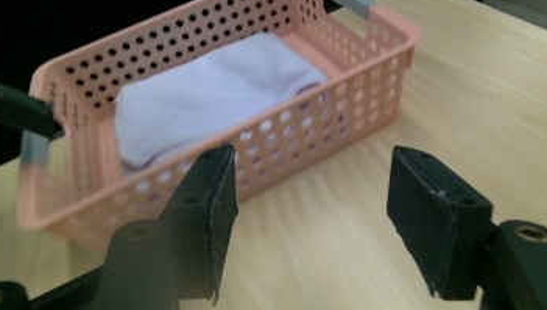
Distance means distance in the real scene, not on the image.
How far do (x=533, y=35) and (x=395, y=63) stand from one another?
0.661 feet

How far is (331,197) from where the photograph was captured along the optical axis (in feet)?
0.878

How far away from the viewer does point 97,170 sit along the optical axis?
1.099 feet

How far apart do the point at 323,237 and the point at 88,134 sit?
265 mm

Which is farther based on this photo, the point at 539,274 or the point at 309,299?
the point at 309,299

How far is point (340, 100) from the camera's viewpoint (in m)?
0.250

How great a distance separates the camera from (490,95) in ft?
0.973

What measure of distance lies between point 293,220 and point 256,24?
248mm

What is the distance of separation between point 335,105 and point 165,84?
0.619 ft

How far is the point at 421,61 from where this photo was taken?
0.346 metres

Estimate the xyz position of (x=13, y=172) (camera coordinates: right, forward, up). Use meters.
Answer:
(-0.285, 0.377, -0.019)

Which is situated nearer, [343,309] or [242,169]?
[343,309]

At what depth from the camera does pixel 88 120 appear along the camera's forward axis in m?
0.368

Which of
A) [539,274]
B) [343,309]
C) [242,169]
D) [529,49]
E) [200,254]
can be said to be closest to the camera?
[539,274]

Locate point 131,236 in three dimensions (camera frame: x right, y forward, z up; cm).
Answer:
(-2.9, 6.9, -1.6)

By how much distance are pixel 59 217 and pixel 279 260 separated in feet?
0.470

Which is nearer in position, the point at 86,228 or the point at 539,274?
the point at 539,274

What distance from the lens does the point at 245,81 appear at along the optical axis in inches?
13.36

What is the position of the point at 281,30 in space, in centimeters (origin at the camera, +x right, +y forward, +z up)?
(1.0, 41.4, 15.4)

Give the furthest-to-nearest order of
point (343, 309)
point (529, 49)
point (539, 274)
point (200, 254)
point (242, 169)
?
1. point (529, 49)
2. point (242, 169)
3. point (343, 309)
4. point (200, 254)
5. point (539, 274)

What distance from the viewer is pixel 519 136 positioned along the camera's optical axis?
264 mm

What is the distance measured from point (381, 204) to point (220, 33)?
0.858ft

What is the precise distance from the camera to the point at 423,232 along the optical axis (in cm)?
8.1
